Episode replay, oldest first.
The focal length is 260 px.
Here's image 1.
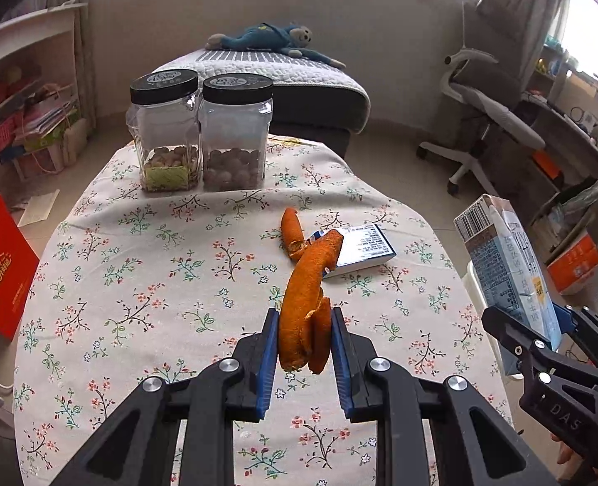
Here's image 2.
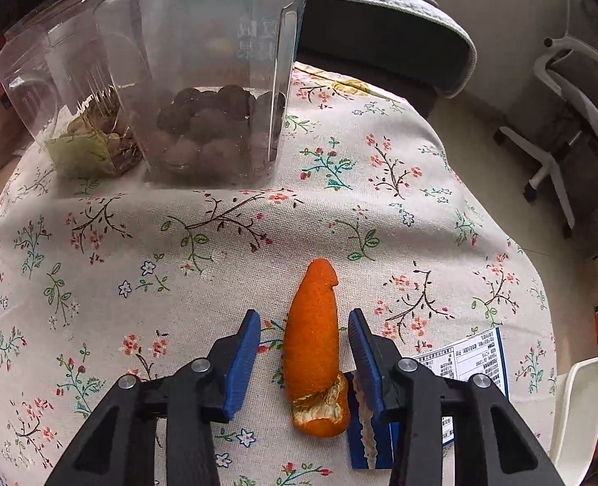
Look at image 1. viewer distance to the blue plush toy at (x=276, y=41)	67.7 cm
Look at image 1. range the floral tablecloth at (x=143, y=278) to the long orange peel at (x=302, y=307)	22.5 cm
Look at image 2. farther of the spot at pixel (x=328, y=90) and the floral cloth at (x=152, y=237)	the spot at pixel (x=328, y=90)
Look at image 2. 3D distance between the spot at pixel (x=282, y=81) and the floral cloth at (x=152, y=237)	11.1 cm
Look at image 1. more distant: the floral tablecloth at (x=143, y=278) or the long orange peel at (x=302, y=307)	the floral tablecloth
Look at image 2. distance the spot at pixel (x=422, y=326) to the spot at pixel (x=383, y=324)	2.6 cm
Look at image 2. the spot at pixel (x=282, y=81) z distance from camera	11.8 cm
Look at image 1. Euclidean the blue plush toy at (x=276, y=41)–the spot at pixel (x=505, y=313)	94.9 cm
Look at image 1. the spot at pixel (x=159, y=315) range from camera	22.5 cm
